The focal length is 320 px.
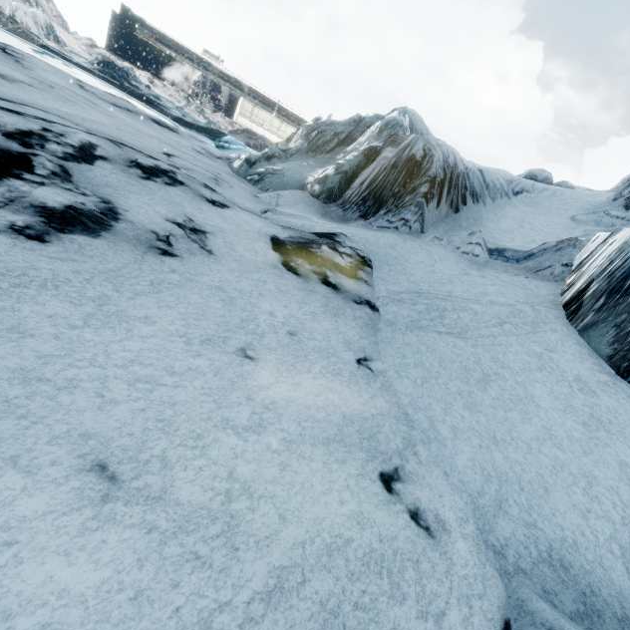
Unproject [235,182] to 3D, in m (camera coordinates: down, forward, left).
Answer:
(-3.81, 9.22, 2.28)

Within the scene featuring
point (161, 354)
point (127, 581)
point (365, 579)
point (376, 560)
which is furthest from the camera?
point (161, 354)

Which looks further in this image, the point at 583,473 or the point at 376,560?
the point at 583,473

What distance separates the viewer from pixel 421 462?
85.0 inches

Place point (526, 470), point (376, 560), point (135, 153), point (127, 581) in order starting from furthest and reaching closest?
point (135, 153) > point (526, 470) > point (376, 560) > point (127, 581)

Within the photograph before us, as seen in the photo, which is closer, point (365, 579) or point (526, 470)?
point (365, 579)

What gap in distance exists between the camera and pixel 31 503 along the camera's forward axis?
109 cm

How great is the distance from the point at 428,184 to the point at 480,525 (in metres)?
7.17

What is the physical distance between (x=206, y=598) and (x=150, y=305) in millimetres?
1808

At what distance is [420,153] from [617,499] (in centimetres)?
756

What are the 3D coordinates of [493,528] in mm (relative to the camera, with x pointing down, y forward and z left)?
(1268, 1883, -1062)

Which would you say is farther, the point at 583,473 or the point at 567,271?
the point at 567,271

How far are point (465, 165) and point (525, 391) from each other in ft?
24.9

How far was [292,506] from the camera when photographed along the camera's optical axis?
60.0 inches

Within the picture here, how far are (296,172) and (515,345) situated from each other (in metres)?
8.91

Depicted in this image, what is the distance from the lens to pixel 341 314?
3.70 m

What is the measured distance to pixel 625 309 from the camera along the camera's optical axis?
3895 mm

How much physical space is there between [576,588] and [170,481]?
2.17m

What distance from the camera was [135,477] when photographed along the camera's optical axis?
4.33ft

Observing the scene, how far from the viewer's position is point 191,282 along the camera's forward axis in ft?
9.27

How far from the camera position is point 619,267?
4.20 meters

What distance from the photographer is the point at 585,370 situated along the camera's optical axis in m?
3.58

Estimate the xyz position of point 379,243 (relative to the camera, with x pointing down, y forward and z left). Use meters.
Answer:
(-1.41, 6.34, -1.28)
